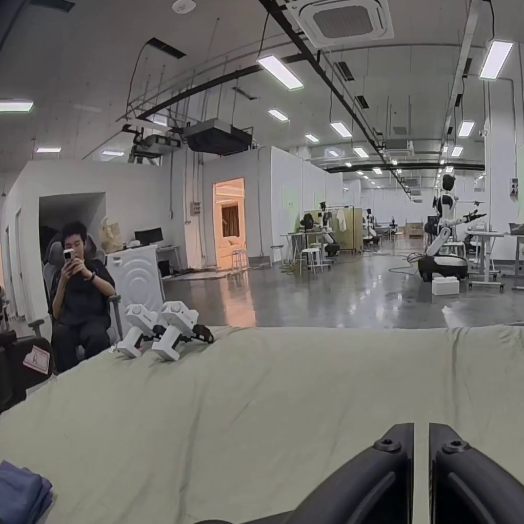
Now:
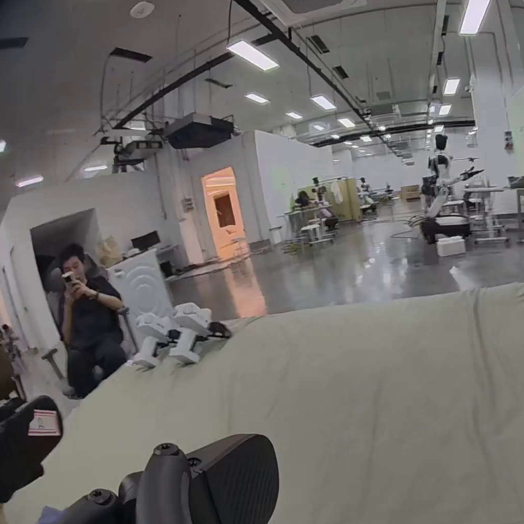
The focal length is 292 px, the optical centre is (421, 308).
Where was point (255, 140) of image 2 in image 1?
[271, 156]
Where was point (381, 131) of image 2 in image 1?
[393, 165]
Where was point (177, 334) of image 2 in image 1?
[162, 329]
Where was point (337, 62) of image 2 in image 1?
[359, 92]
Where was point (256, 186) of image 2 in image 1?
[264, 202]
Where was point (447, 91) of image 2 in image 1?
[462, 133]
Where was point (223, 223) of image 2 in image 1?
[226, 233]
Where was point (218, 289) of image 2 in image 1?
[212, 296]
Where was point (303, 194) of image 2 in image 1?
[308, 216]
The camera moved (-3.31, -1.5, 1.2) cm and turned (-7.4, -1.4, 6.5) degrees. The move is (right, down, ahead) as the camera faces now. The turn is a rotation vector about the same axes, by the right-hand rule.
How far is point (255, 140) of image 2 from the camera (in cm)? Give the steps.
Same point in image 1: (271, 156)
Lens distortion: too large to triangulate
Depth by eye ~ 540.1 cm
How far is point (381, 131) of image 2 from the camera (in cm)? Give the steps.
Same point in image 1: (393, 165)
Lens distortion: too large to triangulate
Depth by eye ~ 613.7 cm
